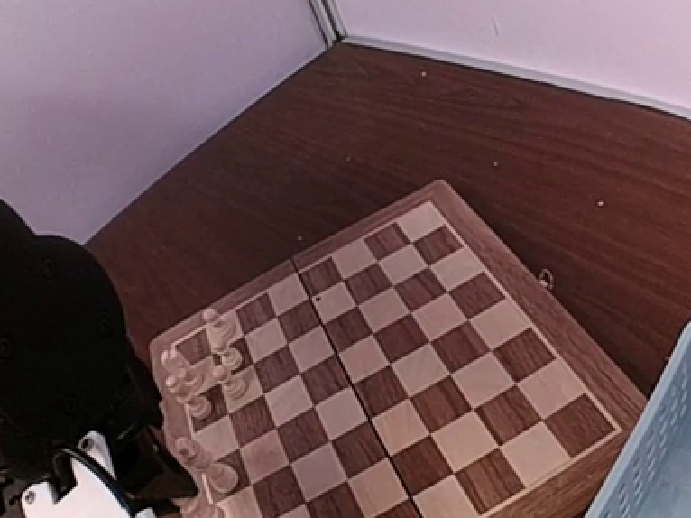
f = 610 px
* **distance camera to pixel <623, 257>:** 41.4 cm
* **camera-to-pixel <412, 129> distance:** 62.0 cm
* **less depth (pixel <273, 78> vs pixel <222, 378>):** Pixel <222, 378>
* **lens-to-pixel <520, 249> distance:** 45.6 cm
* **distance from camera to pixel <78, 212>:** 73.6 cm
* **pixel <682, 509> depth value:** 28.0 cm
